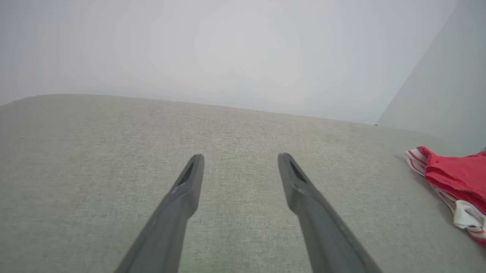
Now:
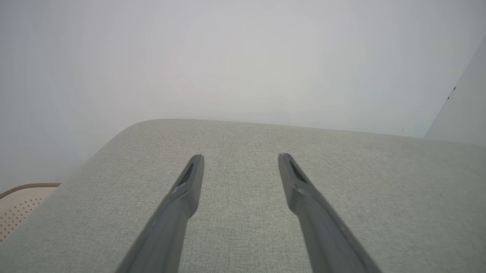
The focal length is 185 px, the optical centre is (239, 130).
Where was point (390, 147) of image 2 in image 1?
[350, 138]
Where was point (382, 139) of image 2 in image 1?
[341, 128]
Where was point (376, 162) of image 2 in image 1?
[335, 161]
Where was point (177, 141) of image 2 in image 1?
[55, 132]
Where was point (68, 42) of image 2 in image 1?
out of view
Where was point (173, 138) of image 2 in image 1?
[51, 125]
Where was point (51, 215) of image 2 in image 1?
out of view
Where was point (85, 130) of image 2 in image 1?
out of view
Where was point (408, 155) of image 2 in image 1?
[368, 149]
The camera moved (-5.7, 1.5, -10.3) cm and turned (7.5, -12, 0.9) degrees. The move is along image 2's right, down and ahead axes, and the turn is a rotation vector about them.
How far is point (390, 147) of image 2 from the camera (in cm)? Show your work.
Same point in image 1: (350, 138)
Lens distortion: too large to triangulate
Estimated depth ≈ 37.4 cm
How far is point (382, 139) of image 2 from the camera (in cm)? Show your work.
Same point in image 1: (341, 128)
Lens distortion: too large to triangulate
Estimated depth ≈ 40.2 cm
